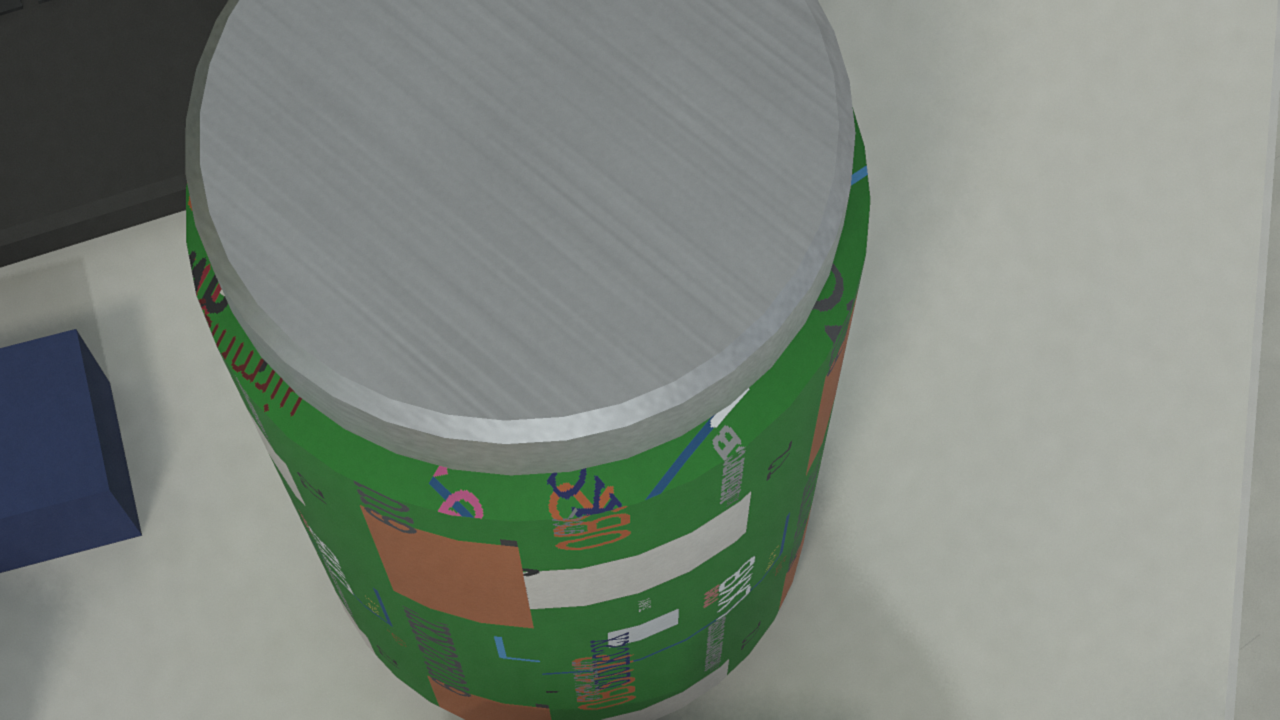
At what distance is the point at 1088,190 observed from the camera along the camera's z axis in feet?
1.392

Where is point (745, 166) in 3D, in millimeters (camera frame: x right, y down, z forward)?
(12, -22, 261)

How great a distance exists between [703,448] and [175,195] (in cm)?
17.7

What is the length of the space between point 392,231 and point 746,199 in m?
0.040

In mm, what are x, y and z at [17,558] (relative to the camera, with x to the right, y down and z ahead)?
(-106, 34, 395)

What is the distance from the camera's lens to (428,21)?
268 mm

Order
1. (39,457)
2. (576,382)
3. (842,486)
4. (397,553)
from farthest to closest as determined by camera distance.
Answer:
1. (842,486)
2. (39,457)
3. (397,553)
4. (576,382)

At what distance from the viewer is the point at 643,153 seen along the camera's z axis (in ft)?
0.859

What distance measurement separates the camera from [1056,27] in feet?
1.432

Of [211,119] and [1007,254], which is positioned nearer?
[211,119]

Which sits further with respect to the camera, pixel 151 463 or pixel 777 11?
pixel 151 463

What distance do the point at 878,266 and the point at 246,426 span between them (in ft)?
0.384

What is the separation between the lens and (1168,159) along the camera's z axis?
426 mm

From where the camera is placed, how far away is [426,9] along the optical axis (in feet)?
0.881

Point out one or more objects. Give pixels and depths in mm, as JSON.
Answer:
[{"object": "jar", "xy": [536, 321], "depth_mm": 255}]

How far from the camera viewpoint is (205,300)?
276 mm

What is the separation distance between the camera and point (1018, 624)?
39.5 cm

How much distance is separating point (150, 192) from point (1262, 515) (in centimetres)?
97.9
